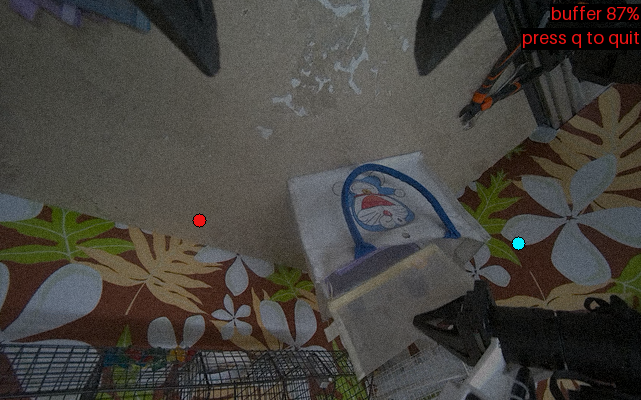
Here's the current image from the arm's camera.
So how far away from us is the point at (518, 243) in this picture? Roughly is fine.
63cm
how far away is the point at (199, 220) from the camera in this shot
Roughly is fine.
56cm
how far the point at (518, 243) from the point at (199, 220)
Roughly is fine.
78cm
